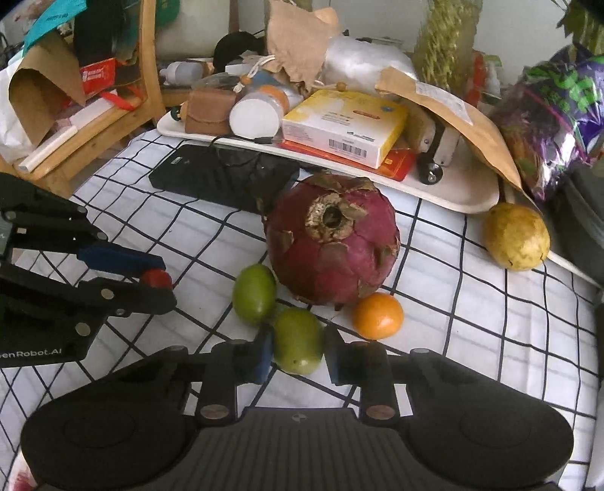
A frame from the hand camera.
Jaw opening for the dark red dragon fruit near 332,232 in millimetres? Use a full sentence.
The breadth of the dark red dragon fruit near 332,232 is about 71 mm.

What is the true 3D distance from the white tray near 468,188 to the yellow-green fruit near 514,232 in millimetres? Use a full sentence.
Measured point to point, the white tray near 468,188 and the yellow-green fruit near 514,232 are 93 mm apart.

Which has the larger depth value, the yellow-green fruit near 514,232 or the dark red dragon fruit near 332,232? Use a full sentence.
Comparing how far the yellow-green fruit near 514,232 and the dark red dragon fruit near 332,232 are from the camera, the farther is the yellow-green fruit.

